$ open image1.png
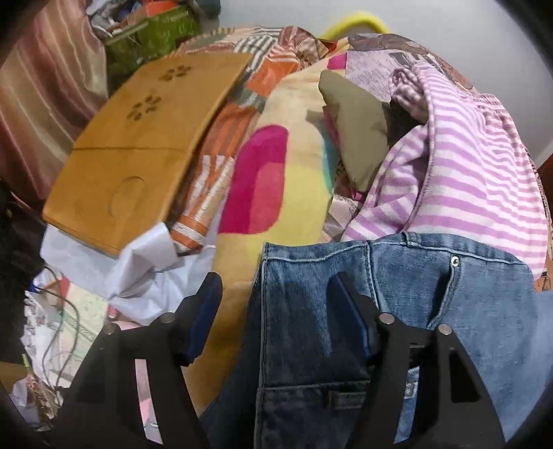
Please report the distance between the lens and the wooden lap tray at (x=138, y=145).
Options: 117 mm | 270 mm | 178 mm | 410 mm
270 mm
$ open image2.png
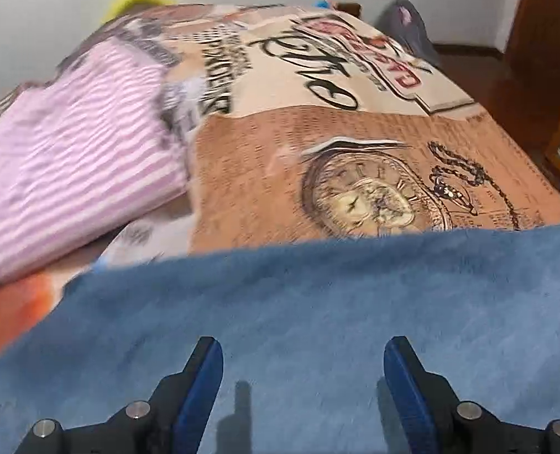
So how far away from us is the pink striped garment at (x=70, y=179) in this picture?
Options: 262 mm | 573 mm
262 mm
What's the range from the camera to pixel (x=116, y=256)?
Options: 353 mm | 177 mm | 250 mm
250 mm
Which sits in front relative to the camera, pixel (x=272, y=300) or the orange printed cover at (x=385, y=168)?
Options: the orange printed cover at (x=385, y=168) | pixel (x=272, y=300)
pixel (x=272, y=300)
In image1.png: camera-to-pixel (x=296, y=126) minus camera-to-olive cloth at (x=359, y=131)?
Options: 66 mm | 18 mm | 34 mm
66 mm
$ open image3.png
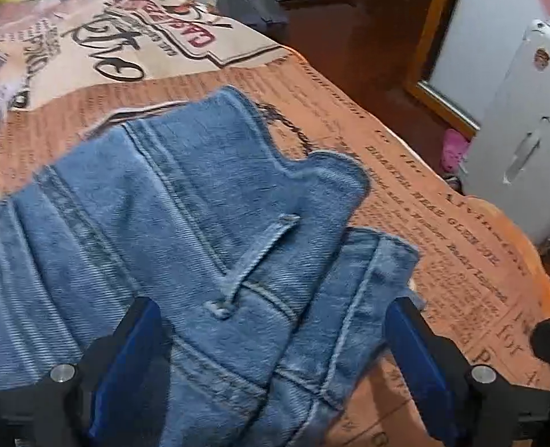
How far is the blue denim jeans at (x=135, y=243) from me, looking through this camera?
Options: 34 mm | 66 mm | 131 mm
131 mm
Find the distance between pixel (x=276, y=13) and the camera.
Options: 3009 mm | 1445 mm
1445 mm
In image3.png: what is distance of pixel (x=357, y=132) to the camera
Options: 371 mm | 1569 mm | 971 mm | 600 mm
371 mm
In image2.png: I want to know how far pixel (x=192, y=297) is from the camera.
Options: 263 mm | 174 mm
174 mm
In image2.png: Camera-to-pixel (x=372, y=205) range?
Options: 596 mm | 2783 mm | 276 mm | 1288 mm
276 mm
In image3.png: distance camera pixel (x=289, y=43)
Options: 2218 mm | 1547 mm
1547 mm
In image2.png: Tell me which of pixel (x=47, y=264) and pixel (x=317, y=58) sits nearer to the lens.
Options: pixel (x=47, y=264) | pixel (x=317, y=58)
pixel (x=47, y=264)
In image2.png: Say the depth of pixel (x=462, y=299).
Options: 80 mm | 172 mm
172 mm
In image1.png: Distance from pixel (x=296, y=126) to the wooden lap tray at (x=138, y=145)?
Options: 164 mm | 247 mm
247 mm
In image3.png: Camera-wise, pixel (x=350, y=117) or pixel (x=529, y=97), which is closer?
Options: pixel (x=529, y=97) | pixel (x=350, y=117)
pixel (x=350, y=117)
